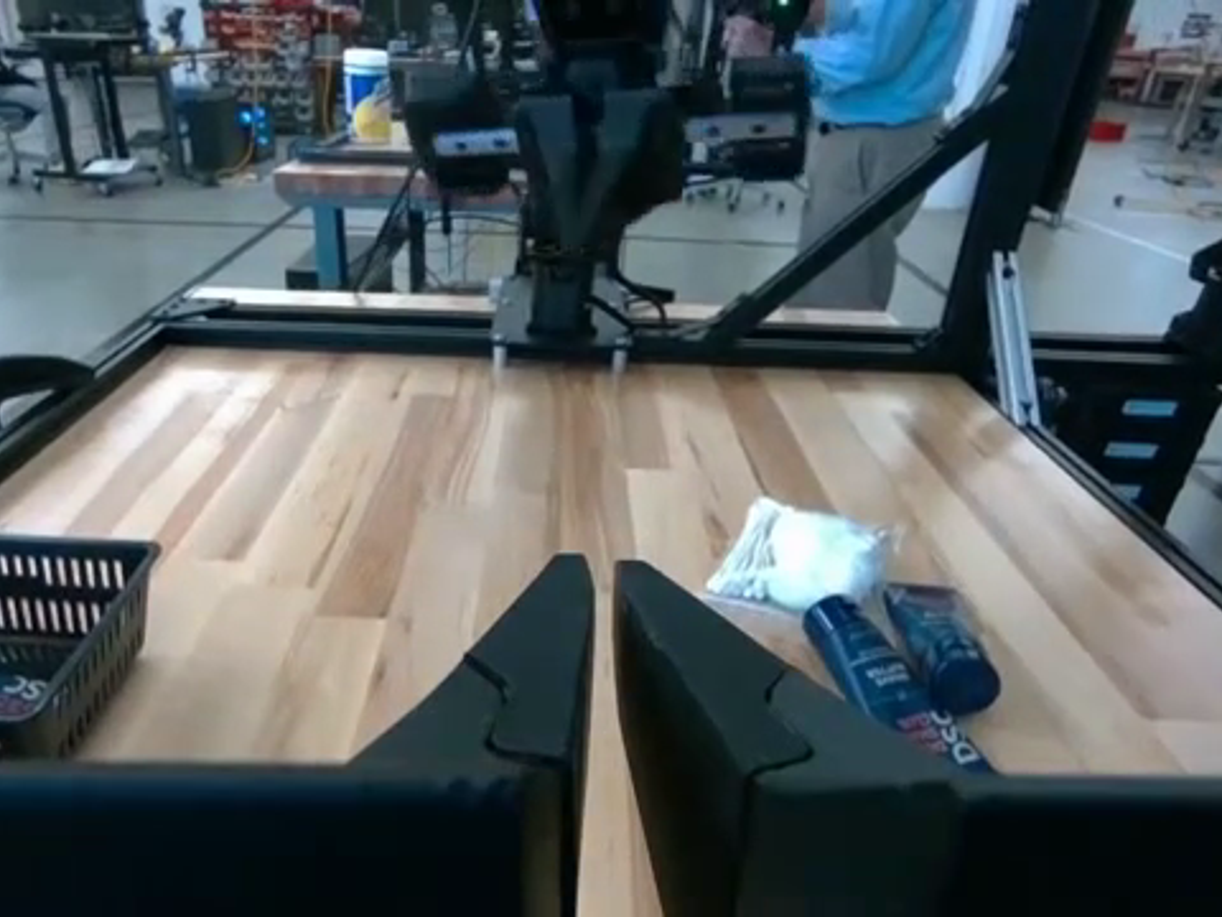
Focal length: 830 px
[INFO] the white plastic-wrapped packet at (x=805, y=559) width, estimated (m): 0.077
